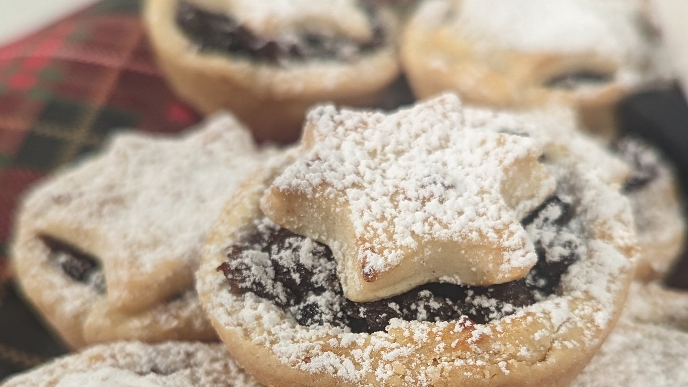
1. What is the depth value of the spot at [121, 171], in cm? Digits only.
19.8
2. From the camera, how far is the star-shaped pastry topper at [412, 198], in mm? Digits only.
145
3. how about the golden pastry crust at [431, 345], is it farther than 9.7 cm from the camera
Yep.
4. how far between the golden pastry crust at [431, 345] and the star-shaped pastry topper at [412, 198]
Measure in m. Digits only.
0.024
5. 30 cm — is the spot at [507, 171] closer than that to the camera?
Yep.
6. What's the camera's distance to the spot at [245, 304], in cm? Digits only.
14.6
